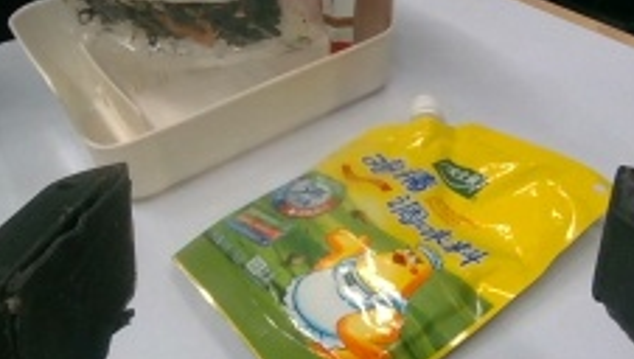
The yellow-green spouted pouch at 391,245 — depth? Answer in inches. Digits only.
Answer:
11.9
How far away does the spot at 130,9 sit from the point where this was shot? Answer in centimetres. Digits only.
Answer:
38.0
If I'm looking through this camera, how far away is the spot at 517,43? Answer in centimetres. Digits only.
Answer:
47.9
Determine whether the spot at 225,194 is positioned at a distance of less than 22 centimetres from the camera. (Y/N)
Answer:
N
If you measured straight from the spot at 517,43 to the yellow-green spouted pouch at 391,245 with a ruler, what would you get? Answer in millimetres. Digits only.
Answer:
255
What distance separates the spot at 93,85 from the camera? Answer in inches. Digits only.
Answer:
17.4
